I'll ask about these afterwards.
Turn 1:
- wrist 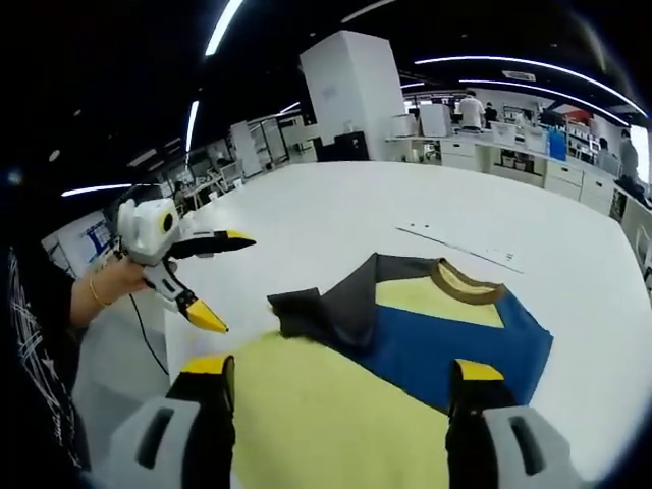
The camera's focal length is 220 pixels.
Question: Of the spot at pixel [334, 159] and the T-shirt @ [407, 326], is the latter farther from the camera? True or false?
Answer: False

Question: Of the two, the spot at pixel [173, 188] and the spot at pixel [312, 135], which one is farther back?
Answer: I think the spot at pixel [173, 188].

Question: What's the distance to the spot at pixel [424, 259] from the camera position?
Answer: Estimated at 36 centimetres.

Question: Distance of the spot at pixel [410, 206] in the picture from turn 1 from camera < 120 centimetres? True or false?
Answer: True

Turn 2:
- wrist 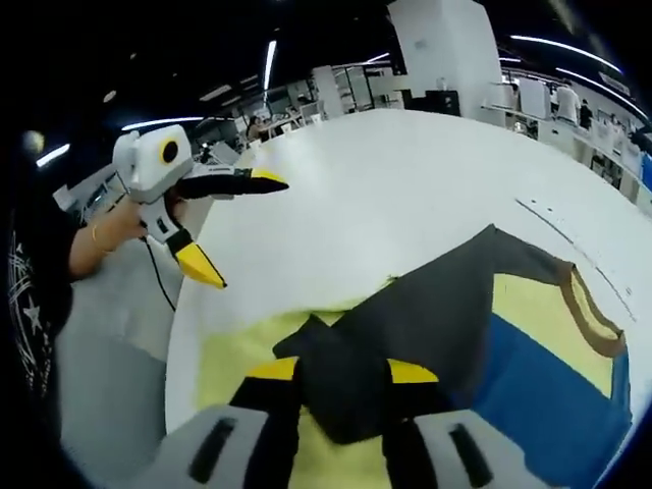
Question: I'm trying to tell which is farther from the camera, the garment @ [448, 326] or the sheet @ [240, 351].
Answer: That's the sheet.

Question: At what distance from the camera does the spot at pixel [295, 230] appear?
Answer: It's 32 centimetres away.

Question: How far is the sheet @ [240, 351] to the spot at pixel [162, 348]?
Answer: About 15 centimetres, straight-line.

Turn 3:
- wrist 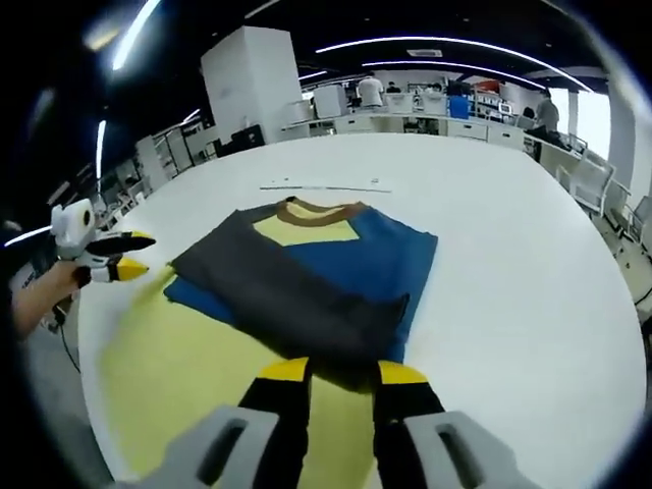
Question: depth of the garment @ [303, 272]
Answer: The garment @ [303, 272] sits about 21 centimetres away.

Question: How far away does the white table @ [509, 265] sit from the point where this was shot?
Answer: Looks like 17 centimetres.

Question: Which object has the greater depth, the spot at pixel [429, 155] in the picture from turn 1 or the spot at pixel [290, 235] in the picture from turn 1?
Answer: The spot at pixel [429, 155] in the picture from turn 1 is more distant.

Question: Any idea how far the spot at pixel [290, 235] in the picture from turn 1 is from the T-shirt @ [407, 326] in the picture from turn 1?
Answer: 42 centimetres

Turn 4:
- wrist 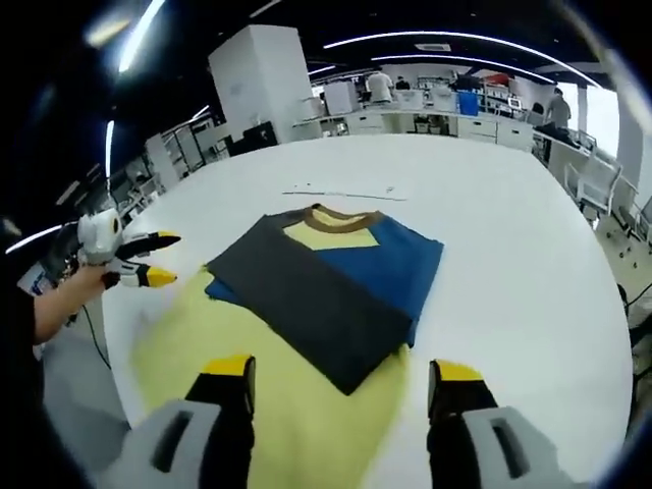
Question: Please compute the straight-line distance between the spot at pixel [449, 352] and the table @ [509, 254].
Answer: About 17 centimetres apart.

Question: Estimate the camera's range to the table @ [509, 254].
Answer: 22 centimetres or so.

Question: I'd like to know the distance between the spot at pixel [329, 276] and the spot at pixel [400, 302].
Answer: ~9 centimetres

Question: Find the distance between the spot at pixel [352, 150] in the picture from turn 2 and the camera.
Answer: It's about 57 centimetres away.

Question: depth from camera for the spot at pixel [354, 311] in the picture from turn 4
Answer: That's 21 centimetres.

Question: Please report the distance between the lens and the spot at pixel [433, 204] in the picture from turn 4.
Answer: The depth is 34 centimetres.

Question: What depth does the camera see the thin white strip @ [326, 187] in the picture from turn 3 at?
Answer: Roughly 38 centimetres.

